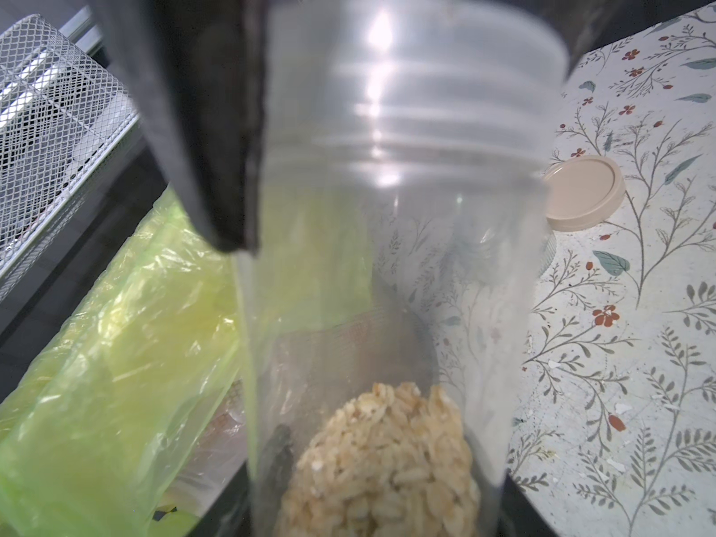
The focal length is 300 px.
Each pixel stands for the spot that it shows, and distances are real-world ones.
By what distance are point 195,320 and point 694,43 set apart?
538 mm

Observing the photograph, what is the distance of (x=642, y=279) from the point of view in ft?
0.804

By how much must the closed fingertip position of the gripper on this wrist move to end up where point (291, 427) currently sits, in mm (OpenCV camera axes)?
(-14, -25, -45)

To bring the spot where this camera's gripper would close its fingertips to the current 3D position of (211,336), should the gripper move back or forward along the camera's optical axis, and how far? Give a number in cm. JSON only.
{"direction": "forward", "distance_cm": 4.5}

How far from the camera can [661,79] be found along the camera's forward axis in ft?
1.054

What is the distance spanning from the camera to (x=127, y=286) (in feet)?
0.411

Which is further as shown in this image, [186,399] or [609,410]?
[609,410]

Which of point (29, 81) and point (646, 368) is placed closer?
point (646, 368)

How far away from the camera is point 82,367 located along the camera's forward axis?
0.118 metres

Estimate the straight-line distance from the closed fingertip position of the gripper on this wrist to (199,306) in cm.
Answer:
9.1

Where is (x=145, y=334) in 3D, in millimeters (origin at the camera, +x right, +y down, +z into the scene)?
(-86, 25, 126)

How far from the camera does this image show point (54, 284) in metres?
0.414

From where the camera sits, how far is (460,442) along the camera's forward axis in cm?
4.6

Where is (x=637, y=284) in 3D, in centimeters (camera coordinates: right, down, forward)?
(23.7, 1.2, 24.6)

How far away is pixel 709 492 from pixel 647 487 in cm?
2.8

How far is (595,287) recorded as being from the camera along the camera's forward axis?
0.874 ft

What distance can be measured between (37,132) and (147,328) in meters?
0.358

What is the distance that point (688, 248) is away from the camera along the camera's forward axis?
9.23 inches

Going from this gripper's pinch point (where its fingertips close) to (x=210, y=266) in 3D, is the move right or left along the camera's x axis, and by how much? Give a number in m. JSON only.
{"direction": "left", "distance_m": 0.070}

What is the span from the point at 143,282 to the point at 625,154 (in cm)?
42.9

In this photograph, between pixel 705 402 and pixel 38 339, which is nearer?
pixel 705 402

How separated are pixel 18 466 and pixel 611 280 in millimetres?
386

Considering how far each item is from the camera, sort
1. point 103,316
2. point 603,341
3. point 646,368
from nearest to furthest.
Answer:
point 103,316, point 646,368, point 603,341

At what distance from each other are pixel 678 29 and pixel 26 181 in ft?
2.456

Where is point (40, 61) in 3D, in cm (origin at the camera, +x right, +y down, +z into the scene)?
(-31.1, -19.0, 30.5)

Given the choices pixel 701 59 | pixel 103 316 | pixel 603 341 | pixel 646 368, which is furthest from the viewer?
pixel 701 59

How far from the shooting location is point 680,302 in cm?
22.2
